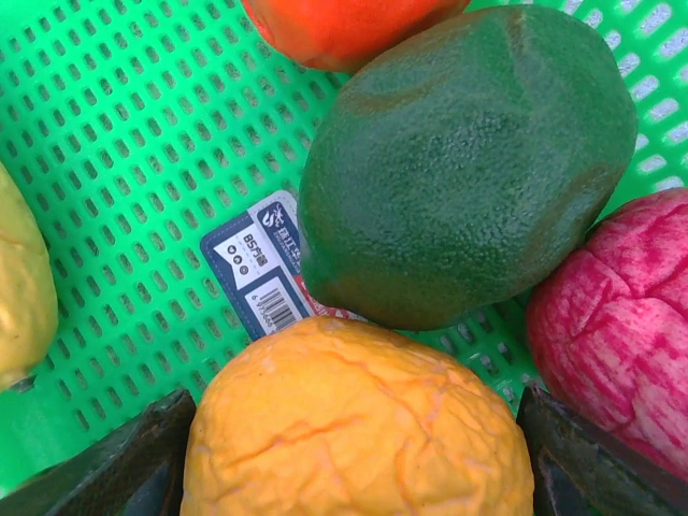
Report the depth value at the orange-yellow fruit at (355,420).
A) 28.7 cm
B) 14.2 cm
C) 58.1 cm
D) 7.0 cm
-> D
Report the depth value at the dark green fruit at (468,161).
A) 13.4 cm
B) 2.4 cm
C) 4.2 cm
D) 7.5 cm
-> D
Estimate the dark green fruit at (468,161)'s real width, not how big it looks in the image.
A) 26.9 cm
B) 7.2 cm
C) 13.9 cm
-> B
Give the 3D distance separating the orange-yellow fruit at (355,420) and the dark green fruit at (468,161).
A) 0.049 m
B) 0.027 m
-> A
